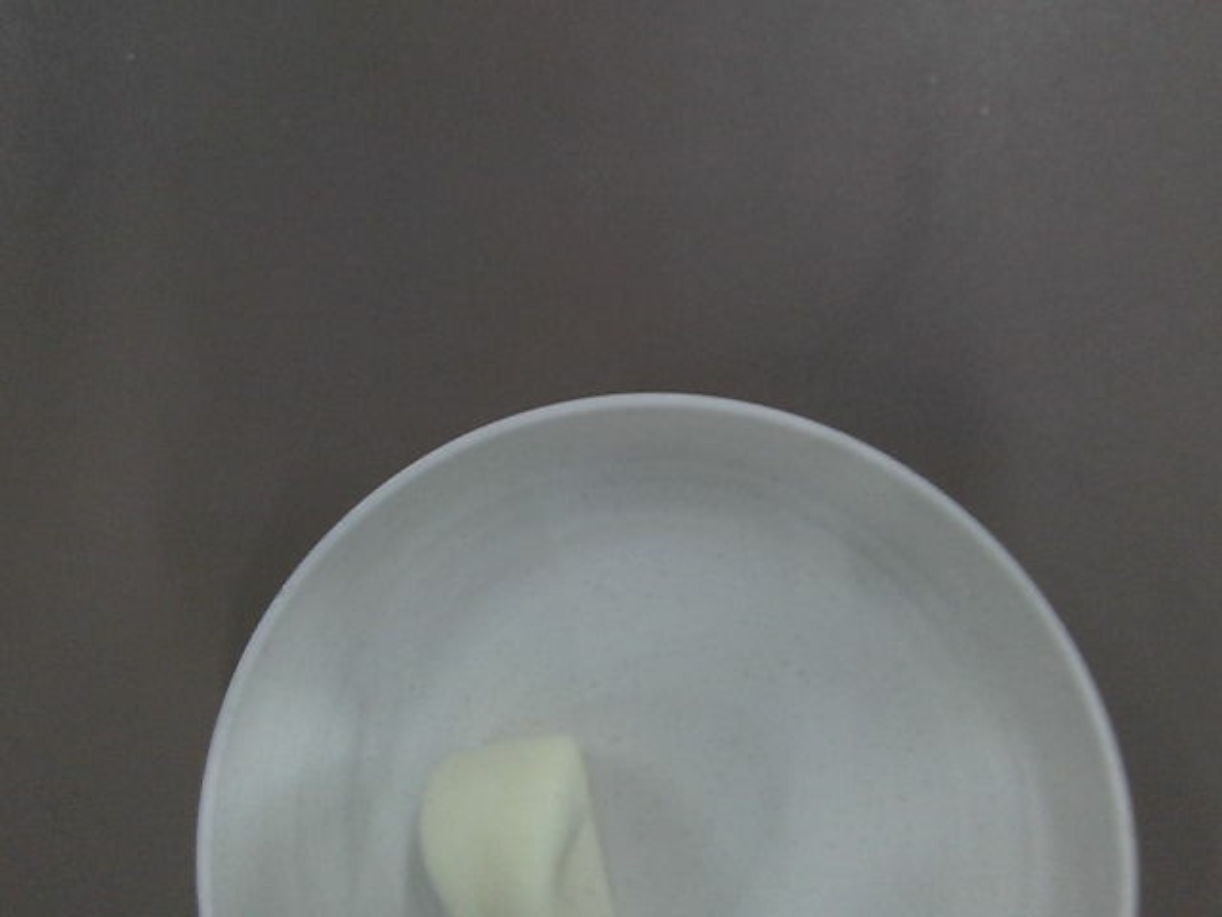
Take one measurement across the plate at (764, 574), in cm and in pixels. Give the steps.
Physical span: about 17.5 cm
Opposite edges: (243, 656), (1079, 656)
Span in the image = 1079 - 243 = 836 px
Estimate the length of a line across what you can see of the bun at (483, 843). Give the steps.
Physical span: about 4.1 cm
Opposite edges: (420, 856), (594, 822)
Span in the image = sqrt((594 - 420)^2 + (856 - 822)^2) = 177 px
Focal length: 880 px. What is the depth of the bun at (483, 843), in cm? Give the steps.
Depth = focal length * physical span / span in the image = 880 * 4.1 / 177 = 20.4 cm
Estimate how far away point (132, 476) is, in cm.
23.1
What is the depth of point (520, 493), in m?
0.21
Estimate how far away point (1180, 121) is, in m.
0.21
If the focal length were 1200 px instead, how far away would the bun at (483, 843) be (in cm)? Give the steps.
Depth = focal length * physical span / span in the image = 1200 * 4.1 / 177 = 27.8 cm
